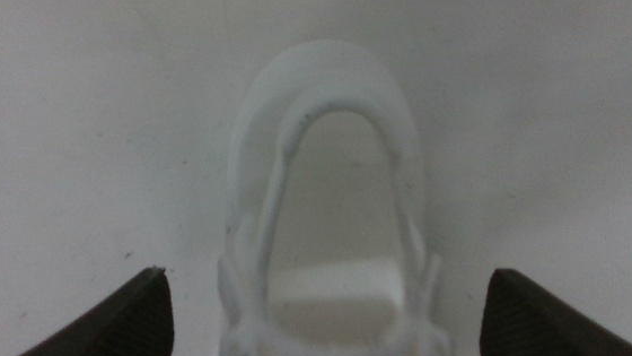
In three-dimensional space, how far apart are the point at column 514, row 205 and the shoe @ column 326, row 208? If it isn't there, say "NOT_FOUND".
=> 5 cm
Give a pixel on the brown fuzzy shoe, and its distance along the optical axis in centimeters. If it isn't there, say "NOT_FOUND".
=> NOT_FOUND
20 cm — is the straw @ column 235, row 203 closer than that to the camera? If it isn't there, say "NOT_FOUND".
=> NOT_FOUND
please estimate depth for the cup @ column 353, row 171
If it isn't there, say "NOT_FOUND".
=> NOT_FOUND
